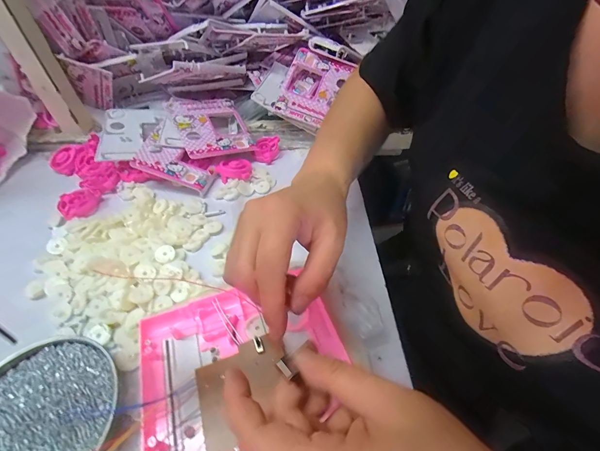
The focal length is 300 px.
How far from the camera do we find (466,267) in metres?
0.210

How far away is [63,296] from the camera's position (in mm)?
338

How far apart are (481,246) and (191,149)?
15.66 inches

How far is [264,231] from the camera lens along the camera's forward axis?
0.646ft

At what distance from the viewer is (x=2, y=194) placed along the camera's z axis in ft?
1.612

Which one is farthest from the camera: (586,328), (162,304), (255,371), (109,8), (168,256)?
(109,8)

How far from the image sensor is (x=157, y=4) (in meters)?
0.500

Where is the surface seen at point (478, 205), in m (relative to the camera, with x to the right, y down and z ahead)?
(0.118, -0.013, 0.199)

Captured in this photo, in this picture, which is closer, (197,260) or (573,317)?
(573,317)

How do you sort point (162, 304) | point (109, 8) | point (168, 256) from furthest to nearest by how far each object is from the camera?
point (109, 8) → point (168, 256) → point (162, 304)

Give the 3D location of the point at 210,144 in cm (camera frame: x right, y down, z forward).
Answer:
(-13.7, -12.5, 46.5)

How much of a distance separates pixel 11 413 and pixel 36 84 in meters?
0.447

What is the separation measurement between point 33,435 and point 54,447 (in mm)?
21

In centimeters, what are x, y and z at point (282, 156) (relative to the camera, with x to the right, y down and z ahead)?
(-2.9, -11.6, 50.7)

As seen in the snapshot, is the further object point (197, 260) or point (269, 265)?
point (197, 260)

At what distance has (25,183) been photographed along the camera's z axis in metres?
0.512

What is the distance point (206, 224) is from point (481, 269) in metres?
0.319

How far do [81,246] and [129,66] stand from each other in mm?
370

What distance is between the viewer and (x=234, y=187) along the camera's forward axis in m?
0.452

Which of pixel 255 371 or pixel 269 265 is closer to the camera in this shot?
pixel 269 265

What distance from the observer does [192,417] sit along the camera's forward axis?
226mm

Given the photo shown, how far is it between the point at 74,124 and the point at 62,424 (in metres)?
0.476

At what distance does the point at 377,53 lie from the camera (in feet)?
1.148
